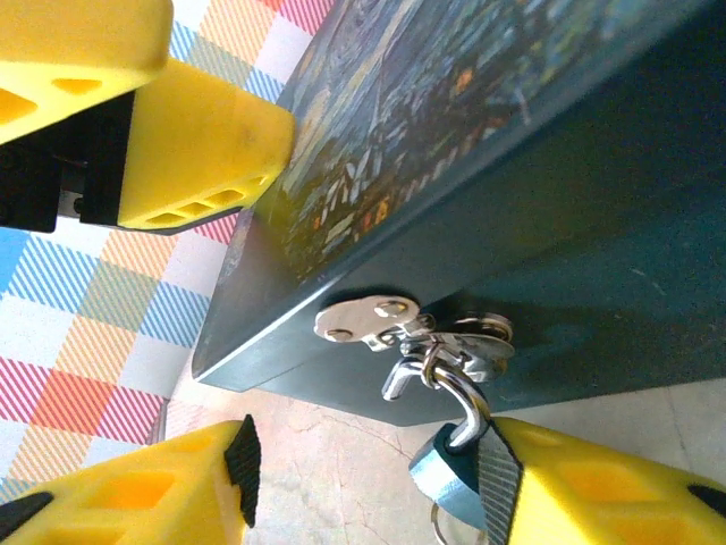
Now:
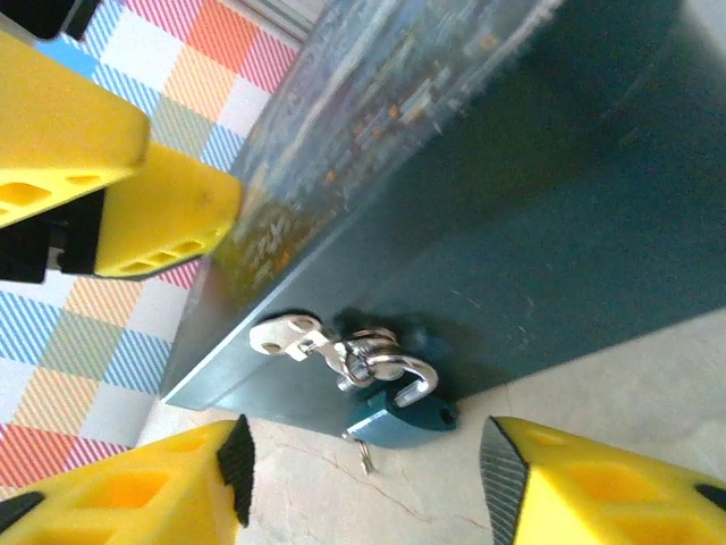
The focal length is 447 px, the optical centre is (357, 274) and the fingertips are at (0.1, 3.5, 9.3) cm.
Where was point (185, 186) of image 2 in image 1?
[224, 121]
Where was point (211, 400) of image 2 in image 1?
[254, 382]
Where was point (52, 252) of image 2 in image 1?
[67, 197]
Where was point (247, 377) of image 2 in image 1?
[303, 363]
